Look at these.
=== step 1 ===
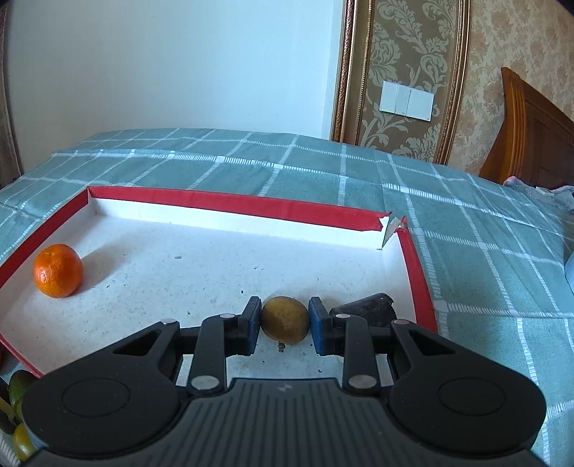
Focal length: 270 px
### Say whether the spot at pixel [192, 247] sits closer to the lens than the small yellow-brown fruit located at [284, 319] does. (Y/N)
N

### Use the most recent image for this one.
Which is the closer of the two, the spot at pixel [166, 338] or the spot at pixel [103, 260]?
spot at pixel [166, 338]

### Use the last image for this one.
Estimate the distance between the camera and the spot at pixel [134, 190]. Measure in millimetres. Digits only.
236

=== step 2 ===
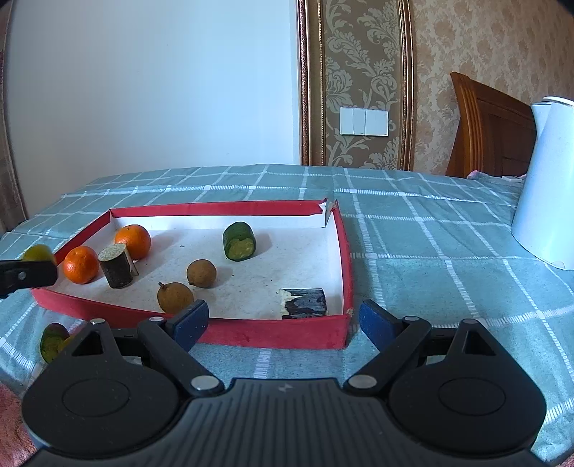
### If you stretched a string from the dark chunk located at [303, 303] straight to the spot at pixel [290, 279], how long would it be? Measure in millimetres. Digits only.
76

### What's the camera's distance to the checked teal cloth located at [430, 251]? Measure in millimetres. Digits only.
283

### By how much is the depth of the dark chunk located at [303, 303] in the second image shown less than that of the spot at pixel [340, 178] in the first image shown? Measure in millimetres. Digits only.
187

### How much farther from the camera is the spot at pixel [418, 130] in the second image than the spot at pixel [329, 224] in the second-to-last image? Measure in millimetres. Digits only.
655

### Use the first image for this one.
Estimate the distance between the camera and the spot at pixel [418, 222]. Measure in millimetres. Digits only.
280

